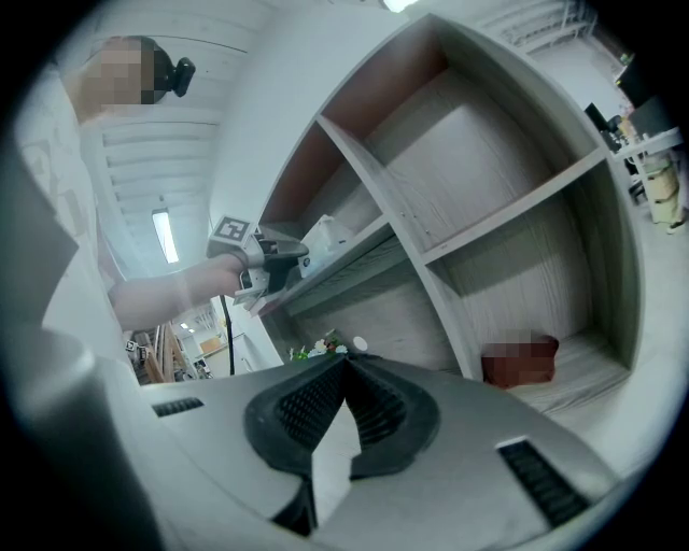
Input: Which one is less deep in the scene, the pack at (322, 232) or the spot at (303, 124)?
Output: The pack at (322, 232).
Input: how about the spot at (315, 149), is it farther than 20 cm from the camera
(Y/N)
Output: Y.
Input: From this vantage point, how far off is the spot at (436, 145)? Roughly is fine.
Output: 22 cm.
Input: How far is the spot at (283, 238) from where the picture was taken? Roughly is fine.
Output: 44 cm.
